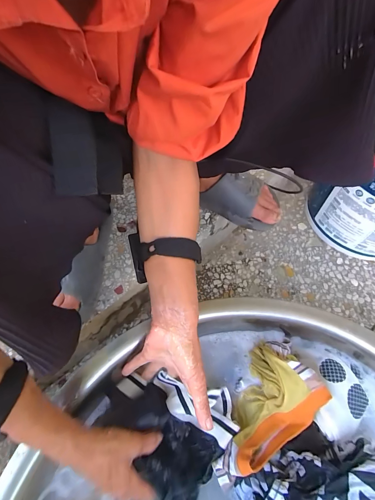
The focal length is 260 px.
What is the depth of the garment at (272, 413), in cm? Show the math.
Edge pixels: (307, 366), (218, 483)
Physical span: about 20.7 cm
Span in pixels = sqrt((307 - 218)^2 + (483 - 366)^2) = 147 px
Depth = focal length * physical span / span in pixels = 260 * 20.7 / 147 = 36.6 cm
